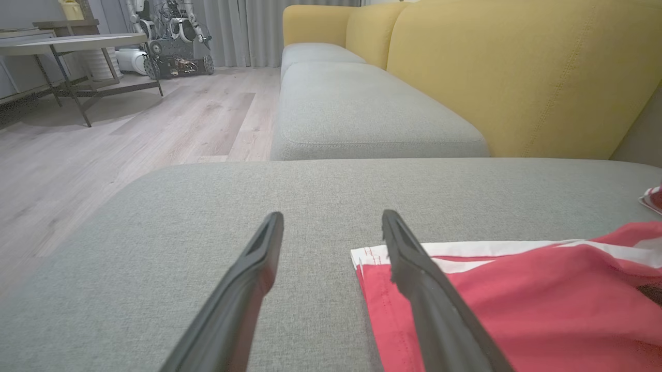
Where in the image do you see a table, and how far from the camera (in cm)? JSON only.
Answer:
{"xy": [72, 47], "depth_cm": 129.6}

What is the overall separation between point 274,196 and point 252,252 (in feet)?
0.819

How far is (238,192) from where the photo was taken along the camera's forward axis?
13.19 inches

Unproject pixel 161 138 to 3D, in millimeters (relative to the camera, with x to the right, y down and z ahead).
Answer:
(-919, -315, 1352)

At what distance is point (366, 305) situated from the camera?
0.205m

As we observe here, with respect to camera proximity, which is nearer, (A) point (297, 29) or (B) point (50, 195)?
(B) point (50, 195)

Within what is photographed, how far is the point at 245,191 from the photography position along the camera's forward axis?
1.106 feet

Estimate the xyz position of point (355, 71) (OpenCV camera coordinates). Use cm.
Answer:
(11.1, -56.4, 113.3)

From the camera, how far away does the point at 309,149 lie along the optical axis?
574 mm

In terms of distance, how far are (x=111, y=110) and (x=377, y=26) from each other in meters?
1.883

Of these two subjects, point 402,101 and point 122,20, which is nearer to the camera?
point 402,101

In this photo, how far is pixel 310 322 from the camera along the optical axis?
193mm

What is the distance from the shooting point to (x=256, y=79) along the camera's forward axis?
2646mm

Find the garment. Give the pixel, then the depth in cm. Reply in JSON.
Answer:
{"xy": [516, 289], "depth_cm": 19.7}

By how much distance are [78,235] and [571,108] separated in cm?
89.9

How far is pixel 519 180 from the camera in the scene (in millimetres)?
372

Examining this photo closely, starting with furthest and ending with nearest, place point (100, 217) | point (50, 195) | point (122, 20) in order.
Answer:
point (122, 20) > point (50, 195) > point (100, 217)

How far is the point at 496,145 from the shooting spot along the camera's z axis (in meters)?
0.680

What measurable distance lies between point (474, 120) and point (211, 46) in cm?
345.5
